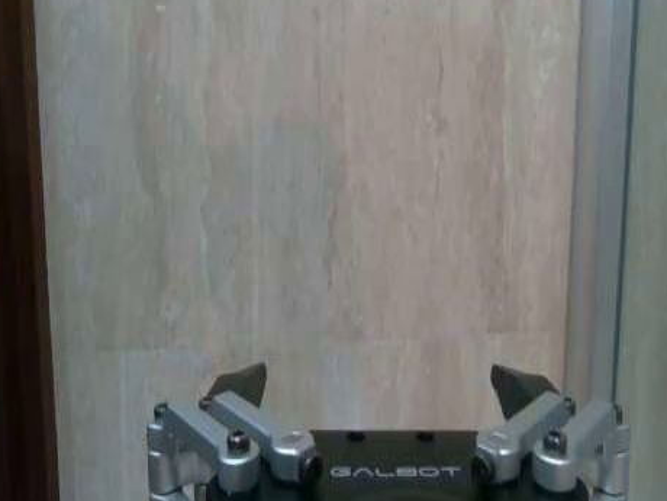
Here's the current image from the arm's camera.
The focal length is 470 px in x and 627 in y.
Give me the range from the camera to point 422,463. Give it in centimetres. 13.0
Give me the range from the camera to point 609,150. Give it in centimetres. 41.0
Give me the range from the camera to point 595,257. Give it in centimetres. 42.2
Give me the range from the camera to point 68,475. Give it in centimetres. 45.2
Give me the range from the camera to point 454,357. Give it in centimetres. 46.5
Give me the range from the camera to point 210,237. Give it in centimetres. 43.3
